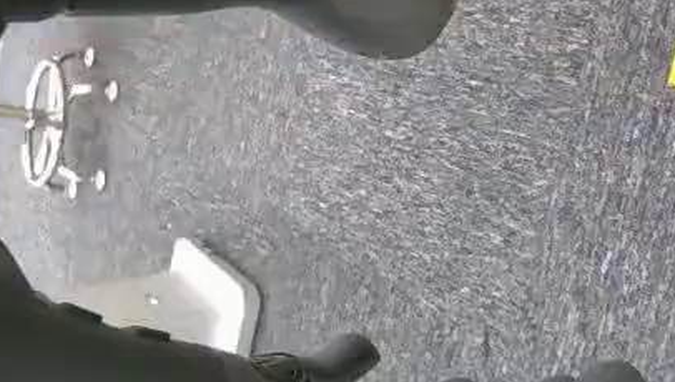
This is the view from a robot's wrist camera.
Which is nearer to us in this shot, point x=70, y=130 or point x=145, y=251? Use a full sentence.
Measured from the camera, the closer of point x=70, y=130 and point x=145, y=251 is point x=145, y=251.
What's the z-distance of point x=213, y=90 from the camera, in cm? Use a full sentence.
The depth of point x=213, y=90 is 132cm.
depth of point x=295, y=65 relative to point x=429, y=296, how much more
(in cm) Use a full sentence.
The distance from the camera to point x=295, y=65 minus the distance to point x=429, y=296 comes out to 25cm.
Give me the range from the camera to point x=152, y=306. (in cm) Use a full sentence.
In this image, the depth of point x=152, y=306 is roughly 127cm.
